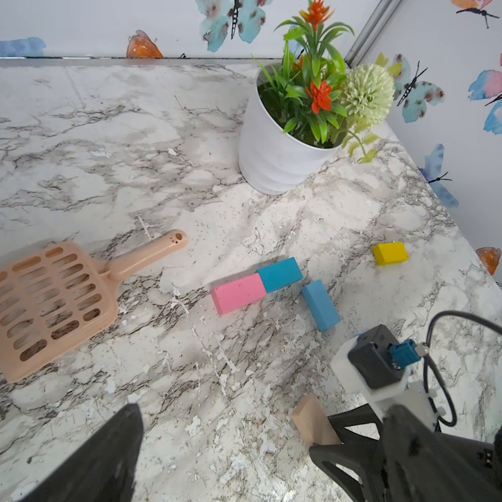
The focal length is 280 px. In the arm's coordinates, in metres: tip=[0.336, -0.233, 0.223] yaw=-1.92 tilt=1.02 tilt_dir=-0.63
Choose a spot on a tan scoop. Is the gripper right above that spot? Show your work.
Tan scoop: pixel (47, 302)
Going straight down, the gripper lands at: (172, 415)
Gap right in the picture ≈ -0.119 m
Gap up in the picture ≈ 0.081 m
Picture right, in the arm's axes = (cos(yaw), sin(yaw)) = (cos(-1.92), sin(-1.92)) = (-0.342, -0.940)
Picture up, in the arm's axes = (-sin(yaw), cos(yaw)) = (0.940, -0.342)
Move = gap right · picture right + gap up · picture up = -0.119 · (-0.342, -0.940) + 0.081 · (0.940, -0.342) = (0.117, 0.084) m
Target = tip + move = (0.336, -0.233) + (0.117, 0.084) = (0.453, -0.149) m
Distance to move = √(0.117² + 0.084²) = 0.144 m
Lined up (within 0.02 m)? 0.144 ≥ 0.02, so no
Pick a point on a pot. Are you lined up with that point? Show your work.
Pot: pixel (278, 161)
Going straight down, the gripper lands at: (172, 415)
Gap right in the picture ≈ 0.078 m
Gap up in the picture ≈ 0.254 m
Picture right, in the arm's axes = (cos(yaw), sin(yaw)) = (cos(-1.92), sin(-1.92)) = (-0.342, -0.940)
Picture up, in the arm's axes = (-sin(yaw), cos(yaw)) = (0.940, -0.342)
Move = gap right · picture right + gap up · picture up = 0.078 · (-0.342, -0.940) + 0.254 · (0.940, -0.342) = (0.212, -0.160) m
Target = tip + move = (0.336, -0.233) + (0.212, -0.160) = (0.548, -0.393) m
Distance to move = √(0.212² + (-0.160)²) = 0.266 m
Lined up (within 0.02 m)? 0.266 ≥ 0.02, so no
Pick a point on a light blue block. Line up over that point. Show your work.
Light blue block: pixel (314, 291)
Going straight down, the gripper lands at: (172, 415)
Gap right in the picture ≈ 0.161 m
Gap up in the picture ≈ 0.133 m
Picture right, in the arm's axes = (cos(yaw), sin(yaw)) = (cos(-1.92), sin(-1.92)) = (-0.342, -0.940)
Picture up, in the arm's axes = (-sin(yaw), cos(yaw)) = (0.940, -0.342)
Move = gap right · picture right + gap up · picture up = 0.161 · (-0.342, -0.940) + 0.133 · (0.940, -0.342) = (0.070, -0.197) m
Target = tip + move = (0.336, -0.233) + (0.070, -0.197) = (0.406, -0.430) m
Distance to move = √(0.070² + (-0.197)²) = 0.209 m
Lined up already (within 0.02 m)? 0.209 ≥ 0.02, so no
